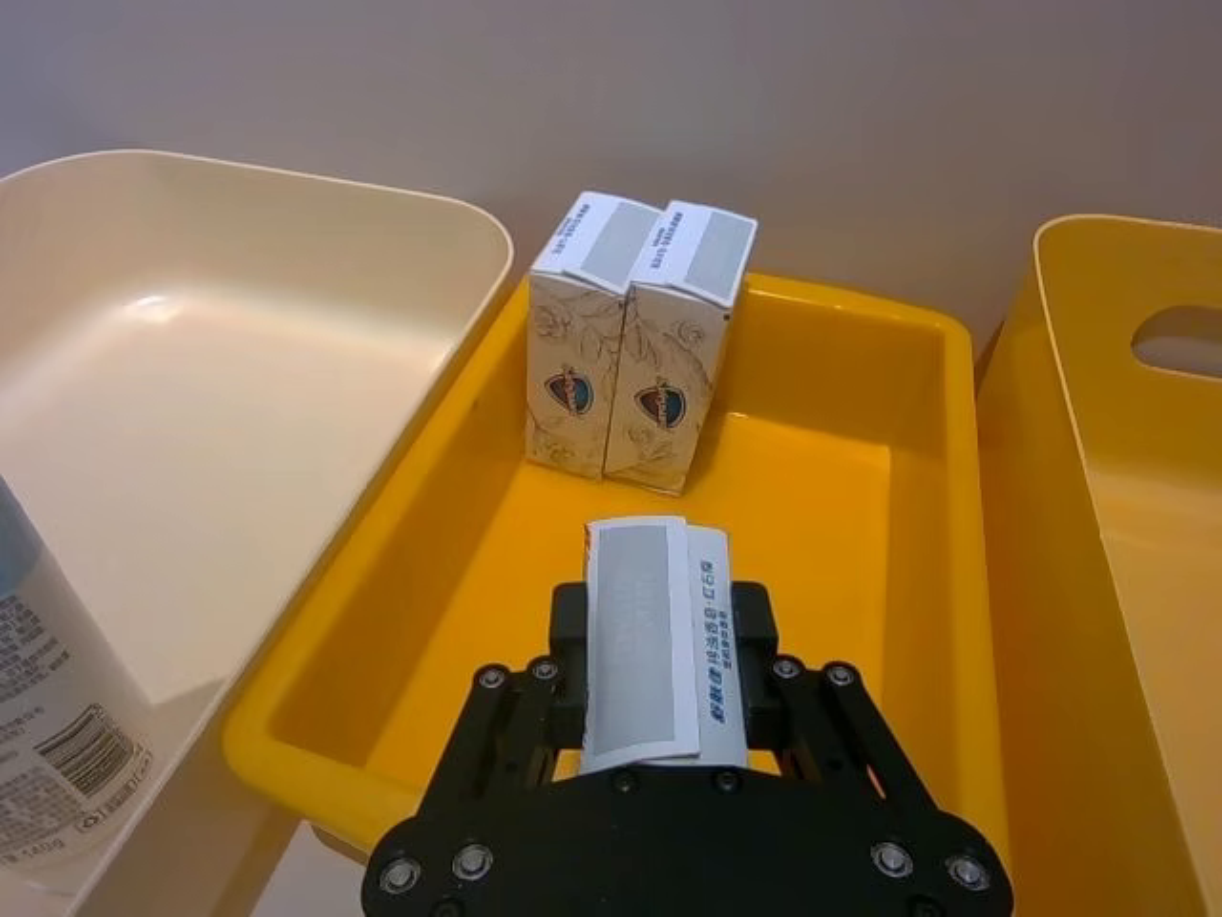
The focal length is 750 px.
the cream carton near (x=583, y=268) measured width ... 3.4cm.
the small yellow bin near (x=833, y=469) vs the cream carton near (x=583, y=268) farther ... The small yellow bin.
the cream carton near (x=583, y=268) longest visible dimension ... 11.1cm.
